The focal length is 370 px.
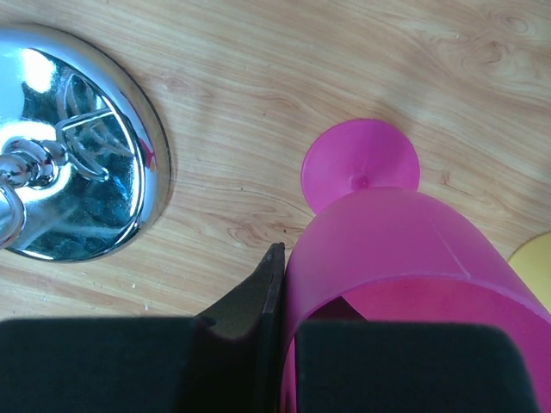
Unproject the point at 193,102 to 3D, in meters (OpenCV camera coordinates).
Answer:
(-0.048, -0.061, 0.223)

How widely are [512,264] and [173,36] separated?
0.860ft

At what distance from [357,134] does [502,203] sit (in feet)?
0.35

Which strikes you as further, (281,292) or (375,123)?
(375,123)

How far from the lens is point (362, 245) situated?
9.4 cm

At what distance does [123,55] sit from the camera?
0.709ft

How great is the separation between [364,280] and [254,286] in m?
0.03

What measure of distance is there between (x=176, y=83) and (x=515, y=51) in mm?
192

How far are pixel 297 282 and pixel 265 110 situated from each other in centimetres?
14.7

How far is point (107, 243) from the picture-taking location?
9.72 inches

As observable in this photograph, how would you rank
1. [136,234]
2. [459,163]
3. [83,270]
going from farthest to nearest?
[83,270] → [136,234] → [459,163]

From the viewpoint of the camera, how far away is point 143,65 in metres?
0.22

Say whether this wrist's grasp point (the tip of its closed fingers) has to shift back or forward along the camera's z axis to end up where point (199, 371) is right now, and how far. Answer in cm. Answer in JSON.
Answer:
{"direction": "back", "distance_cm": 11.2}

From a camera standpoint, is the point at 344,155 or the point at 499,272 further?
the point at 344,155

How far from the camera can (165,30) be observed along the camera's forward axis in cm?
20.8

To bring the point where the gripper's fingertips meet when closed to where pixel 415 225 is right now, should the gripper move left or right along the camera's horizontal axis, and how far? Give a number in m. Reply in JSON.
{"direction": "right", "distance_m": 0.031}

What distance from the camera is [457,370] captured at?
3.0 centimetres

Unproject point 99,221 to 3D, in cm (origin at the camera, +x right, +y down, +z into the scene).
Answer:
(-10.9, 0.9, 24.0)

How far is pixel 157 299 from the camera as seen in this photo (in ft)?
0.95

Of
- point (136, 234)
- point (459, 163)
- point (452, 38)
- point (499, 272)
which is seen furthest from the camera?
point (136, 234)

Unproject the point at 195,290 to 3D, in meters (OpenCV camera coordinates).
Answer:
(-0.058, 0.062, 0.281)

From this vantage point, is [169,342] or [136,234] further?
[136,234]

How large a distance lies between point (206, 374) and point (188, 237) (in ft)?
0.75

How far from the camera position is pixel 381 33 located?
0.20 metres

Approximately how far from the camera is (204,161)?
0.781 ft

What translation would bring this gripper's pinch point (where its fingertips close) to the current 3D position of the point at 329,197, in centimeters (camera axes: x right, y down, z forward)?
(2.7, -2.4, 8.2)

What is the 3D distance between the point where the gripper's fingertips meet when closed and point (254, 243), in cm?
11.3
